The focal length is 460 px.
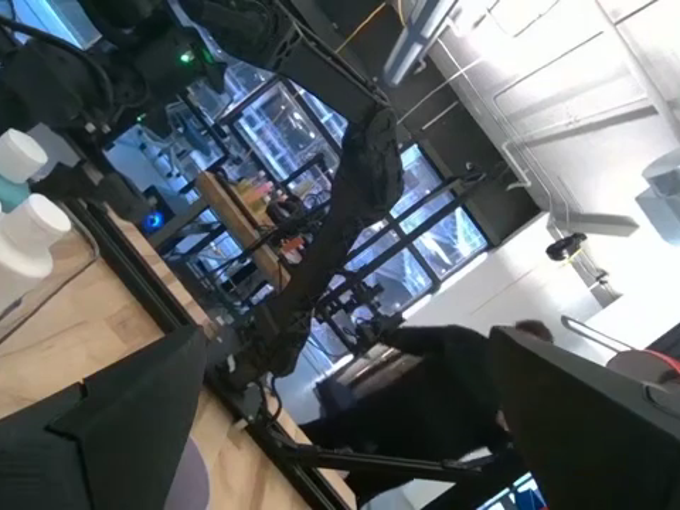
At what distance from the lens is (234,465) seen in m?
0.578

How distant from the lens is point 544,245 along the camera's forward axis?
4.898 metres

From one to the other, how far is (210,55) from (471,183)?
2443 millimetres

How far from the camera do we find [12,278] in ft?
0.764

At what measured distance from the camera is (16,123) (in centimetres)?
34.1

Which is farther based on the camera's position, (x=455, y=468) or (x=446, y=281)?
(x=446, y=281)

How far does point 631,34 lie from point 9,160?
3.366 meters

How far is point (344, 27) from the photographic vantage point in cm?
457.8

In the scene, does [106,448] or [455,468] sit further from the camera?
[455,468]

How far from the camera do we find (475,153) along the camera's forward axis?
4.974 meters

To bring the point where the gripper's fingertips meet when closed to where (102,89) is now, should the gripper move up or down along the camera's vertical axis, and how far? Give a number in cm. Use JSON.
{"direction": "up", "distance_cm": 13.9}

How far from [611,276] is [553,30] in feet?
8.139

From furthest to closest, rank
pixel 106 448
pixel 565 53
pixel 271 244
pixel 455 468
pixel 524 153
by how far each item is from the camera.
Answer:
pixel 524 153 > pixel 565 53 > pixel 271 244 > pixel 455 468 > pixel 106 448

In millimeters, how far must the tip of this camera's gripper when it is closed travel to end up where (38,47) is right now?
314

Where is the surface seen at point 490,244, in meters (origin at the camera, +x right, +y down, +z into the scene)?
(1.601, -0.111, 4.987)

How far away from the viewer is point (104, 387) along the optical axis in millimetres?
69

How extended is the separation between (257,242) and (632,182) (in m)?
3.209

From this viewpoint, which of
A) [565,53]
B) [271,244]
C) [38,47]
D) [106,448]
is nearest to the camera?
[106,448]

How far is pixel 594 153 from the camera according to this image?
150.58 inches

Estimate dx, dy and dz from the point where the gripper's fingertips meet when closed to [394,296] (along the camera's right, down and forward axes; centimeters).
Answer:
(57.0, 42.7, 482.7)

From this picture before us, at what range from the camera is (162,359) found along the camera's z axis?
0.266 feet

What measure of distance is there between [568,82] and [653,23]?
0.928 meters

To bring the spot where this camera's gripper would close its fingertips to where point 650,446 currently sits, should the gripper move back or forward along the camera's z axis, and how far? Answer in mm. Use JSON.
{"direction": "back", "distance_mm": 44}

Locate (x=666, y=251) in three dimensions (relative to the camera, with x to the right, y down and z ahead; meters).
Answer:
(2.476, -0.026, 3.599)

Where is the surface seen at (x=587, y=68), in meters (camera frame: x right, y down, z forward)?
(1.706, -1.289, 3.262)

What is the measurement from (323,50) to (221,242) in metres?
2.751

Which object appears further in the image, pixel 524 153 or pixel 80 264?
pixel 524 153
